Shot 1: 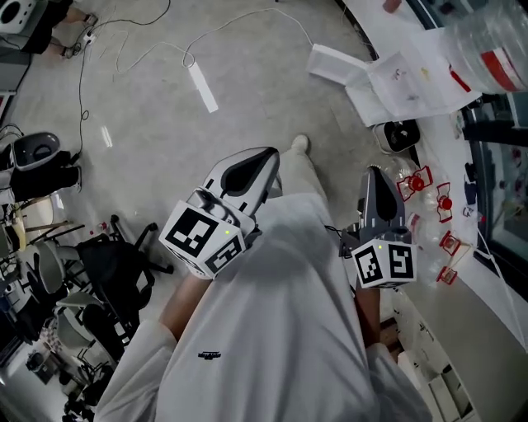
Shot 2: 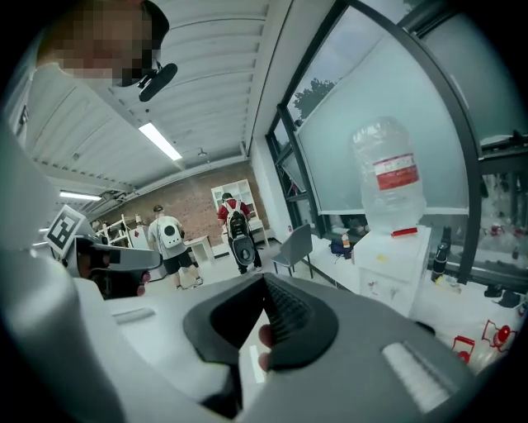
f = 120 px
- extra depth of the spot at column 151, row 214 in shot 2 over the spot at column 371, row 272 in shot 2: 2.6m
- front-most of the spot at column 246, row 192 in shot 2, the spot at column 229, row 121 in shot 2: The spot at column 229, row 121 in shot 2
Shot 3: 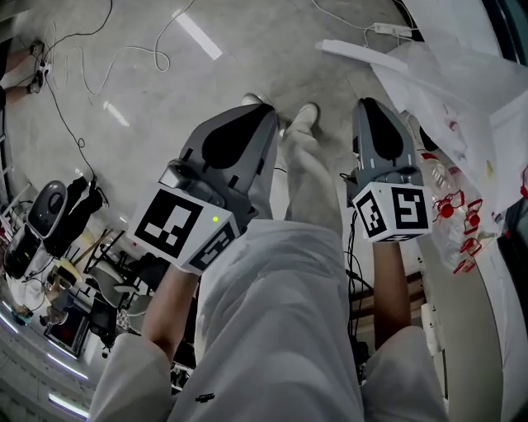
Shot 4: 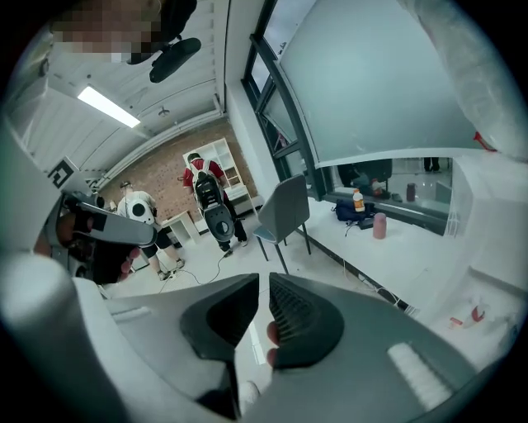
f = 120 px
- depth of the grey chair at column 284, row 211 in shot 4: 0.8m
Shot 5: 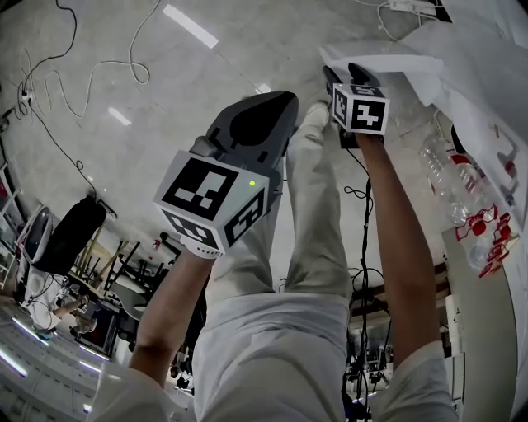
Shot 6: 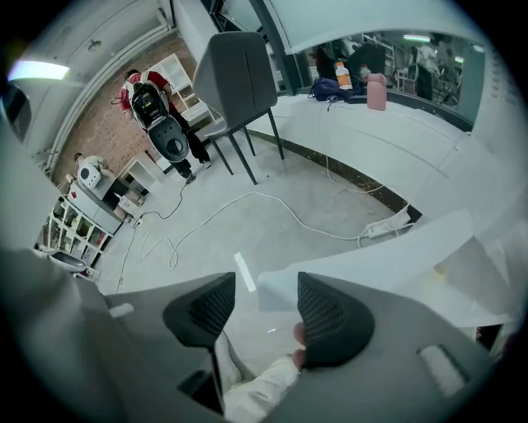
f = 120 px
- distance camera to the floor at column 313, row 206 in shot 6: 0.6m
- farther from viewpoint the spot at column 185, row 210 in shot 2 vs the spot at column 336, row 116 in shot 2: The spot at column 185, row 210 in shot 2
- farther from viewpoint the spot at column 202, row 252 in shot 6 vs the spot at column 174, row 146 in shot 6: The spot at column 174, row 146 in shot 6
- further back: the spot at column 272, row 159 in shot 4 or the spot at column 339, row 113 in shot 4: The spot at column 272, row 159 in shot 4
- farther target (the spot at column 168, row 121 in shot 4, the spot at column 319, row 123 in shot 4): The spot at column 168, row 121 in shot 4
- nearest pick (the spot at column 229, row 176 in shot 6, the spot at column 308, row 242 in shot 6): The spot at column 308, row 242 in shot 6
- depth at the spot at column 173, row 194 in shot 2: 3.2m
